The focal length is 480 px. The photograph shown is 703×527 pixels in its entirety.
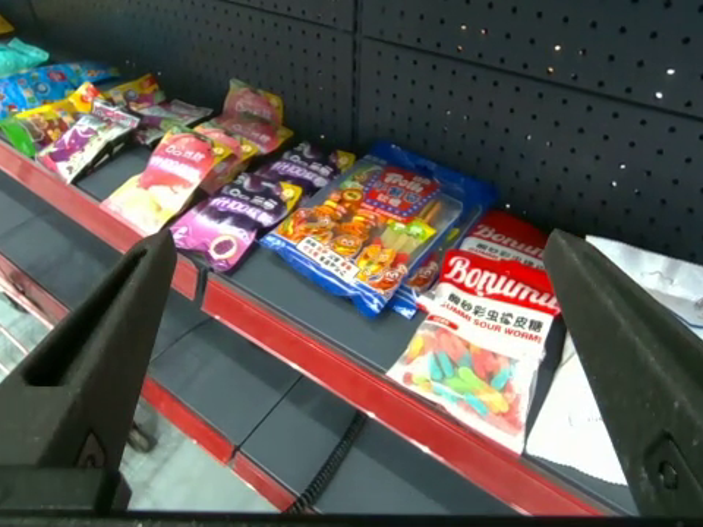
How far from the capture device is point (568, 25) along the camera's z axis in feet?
1.496

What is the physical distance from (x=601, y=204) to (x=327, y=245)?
11.92 inches

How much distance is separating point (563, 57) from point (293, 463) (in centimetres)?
67.9

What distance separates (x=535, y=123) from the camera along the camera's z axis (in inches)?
20.73

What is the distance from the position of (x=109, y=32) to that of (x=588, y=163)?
2.749 ft

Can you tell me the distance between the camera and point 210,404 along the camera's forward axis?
0.852 meters

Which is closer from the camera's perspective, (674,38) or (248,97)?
(674,38)

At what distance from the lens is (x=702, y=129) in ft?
1.480

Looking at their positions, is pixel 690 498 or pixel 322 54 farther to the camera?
pixel 322 54

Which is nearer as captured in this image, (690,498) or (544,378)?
(690,498)

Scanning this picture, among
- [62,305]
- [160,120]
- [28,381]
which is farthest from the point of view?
[62,305]

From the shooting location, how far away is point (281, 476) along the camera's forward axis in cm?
77.2

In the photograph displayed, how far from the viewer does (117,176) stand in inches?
26.04

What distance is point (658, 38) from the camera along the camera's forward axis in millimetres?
427

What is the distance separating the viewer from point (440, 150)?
0.613 m

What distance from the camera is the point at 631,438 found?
0.308 feet

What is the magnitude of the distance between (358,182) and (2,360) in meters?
0.942

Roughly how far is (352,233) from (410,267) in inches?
2.97

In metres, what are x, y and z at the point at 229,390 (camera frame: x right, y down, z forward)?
(-0.225, 0.234, 0.872)

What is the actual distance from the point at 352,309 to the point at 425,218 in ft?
0.446

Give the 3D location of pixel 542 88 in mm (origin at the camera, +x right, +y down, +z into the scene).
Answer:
(193, -177, 501)

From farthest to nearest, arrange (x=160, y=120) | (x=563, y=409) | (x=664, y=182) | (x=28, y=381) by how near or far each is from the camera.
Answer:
(x=160, y=120)
(x=664, y=182)
(x=563, y=409)
(x=28, y=381)

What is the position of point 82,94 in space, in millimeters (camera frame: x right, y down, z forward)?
(-447, -282, 773)
